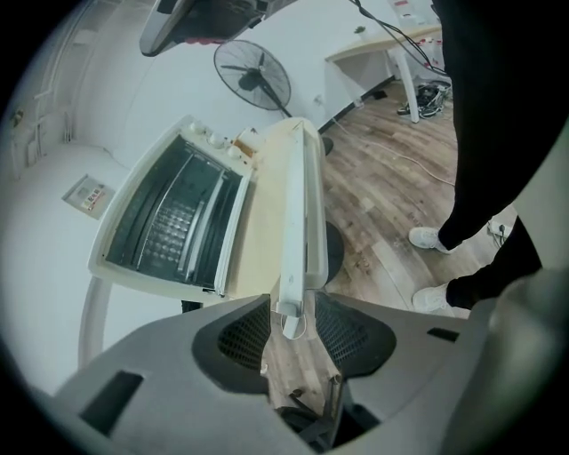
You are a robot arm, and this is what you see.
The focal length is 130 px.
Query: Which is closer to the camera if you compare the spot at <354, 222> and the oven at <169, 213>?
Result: the oven at <169, 213>
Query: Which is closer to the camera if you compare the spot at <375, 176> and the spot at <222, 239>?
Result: the spot at <222, 239>
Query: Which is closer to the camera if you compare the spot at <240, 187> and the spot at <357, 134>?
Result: the spot at <240, 187>
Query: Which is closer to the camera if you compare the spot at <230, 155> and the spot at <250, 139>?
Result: the spot at <230, 155>
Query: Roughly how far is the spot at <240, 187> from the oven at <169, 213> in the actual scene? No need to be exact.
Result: 296 mm
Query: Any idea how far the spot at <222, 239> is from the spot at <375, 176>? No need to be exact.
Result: 1145 mm
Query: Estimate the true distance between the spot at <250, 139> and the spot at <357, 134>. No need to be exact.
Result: 1332 mm
